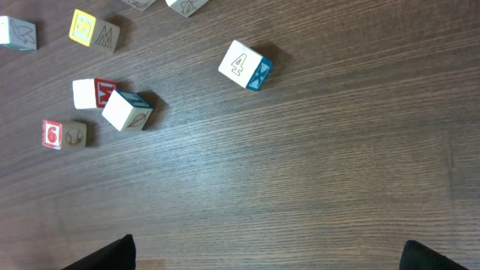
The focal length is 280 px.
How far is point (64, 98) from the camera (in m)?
0.332
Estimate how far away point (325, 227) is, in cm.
25.0
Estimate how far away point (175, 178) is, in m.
0.294
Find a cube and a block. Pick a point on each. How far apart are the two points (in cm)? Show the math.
Cube: at (17, 30), depth ≈ 31.7 cm
Block: at (245, 66), depth ≈ 22.8 cm
Gap across the image ≈ 28.1 cm
Depth gap = 31.7 - 22.8 = 8.9 cm
Distance = √(gap across the image² + depth gap²) = √(28.1² + 8.9²) = 29.5 cm
